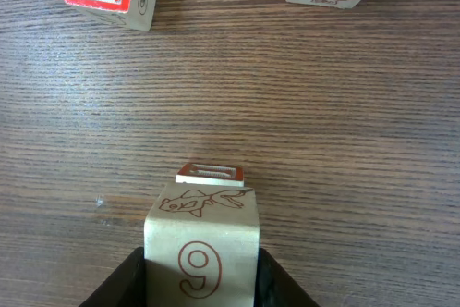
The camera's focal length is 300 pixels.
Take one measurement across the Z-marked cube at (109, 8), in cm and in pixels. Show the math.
Real size: about 3.5 cm
Edge pixels: (77, 8), (153, 8)
Size in the image = 153 - 77 = 76 px
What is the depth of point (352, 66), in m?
0.143
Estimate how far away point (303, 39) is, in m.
0.144
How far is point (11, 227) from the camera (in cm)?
18.3
